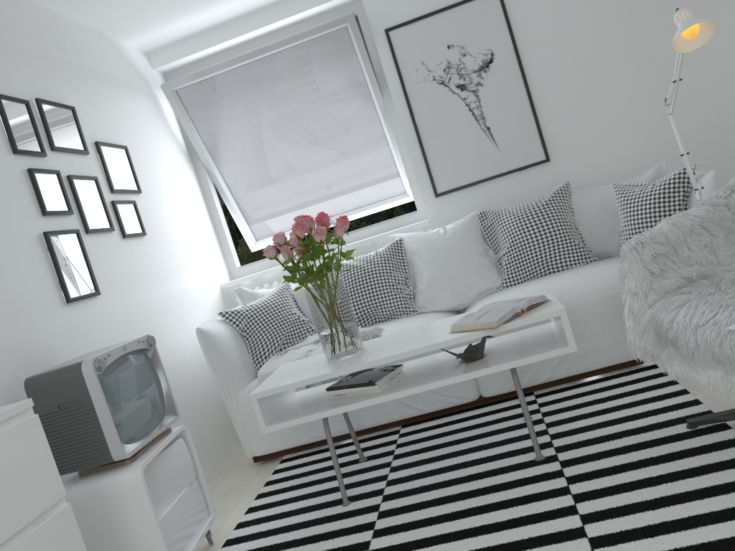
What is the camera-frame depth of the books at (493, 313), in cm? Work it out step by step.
Opposite edges: (451, 333), (545, 295)
Physical span across the view ~ 38.2 cm
Apparent span = sqrt((545 - 451)**2 + (333 - 295)**2) = 101 px
Focal length ~ 640 px
Depth = focal length * physical span / apparent span = 640 * 38.2 / 101 = 242.1 cm
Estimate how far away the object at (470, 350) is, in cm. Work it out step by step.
Opposite edges: (443, 351), (492, 336)
Physical span across the view ~ 19.7 cm
Apparent span = sqrt((492 - 443)**2 + (351 - 336)**2) = 51 px
Depth = focal length * physical span / apparent span = 640 * 19.7 / 51 = 247.2 cm
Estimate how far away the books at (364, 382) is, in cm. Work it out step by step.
Opposite edges: (329, 385), (399, 375)
Physical span across the view ~ 28.6 cm
Apparent span = sqrt((399 - 329)**2 + (385 - 375)**2) = 71 px
Depth = focal length * physical span / apparent span = 640 * 28.6 / 71 = 257.8 cm
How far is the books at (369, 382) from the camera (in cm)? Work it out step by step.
Opposite edges: (327, 387), (400, 375)
Physical span across the view ~ 29.8 cm
Apparent span = sqrt((400 - 327)**2 + (387 - 375)**2) = 74 px
Depth = focal length * physical span / apparent span = 640 * 29.8 / 74 = 257.7 cm
